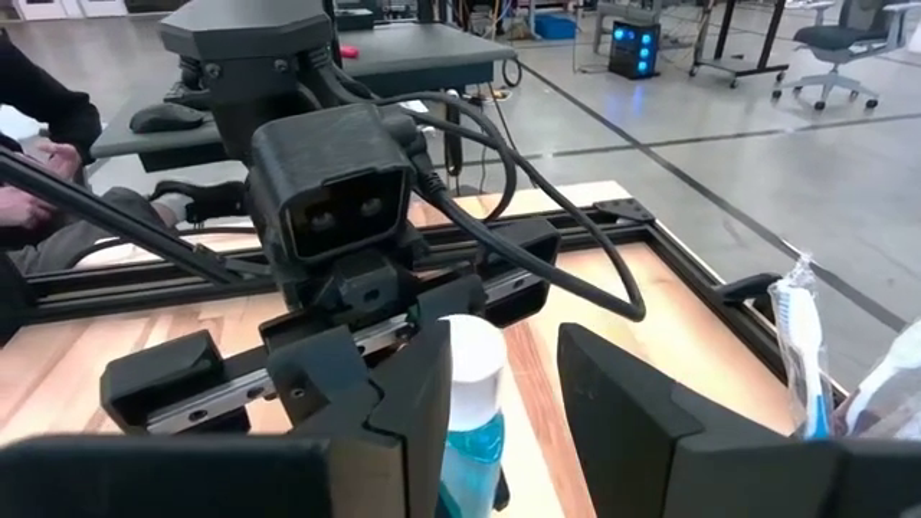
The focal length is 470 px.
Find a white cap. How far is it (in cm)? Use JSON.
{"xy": [478, 340], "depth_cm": 11.8}
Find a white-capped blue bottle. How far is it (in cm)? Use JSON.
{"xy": [471, 465], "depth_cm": 12.4}
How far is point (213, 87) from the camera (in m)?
0.183
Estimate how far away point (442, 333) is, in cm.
9.8
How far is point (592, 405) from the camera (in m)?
0.083
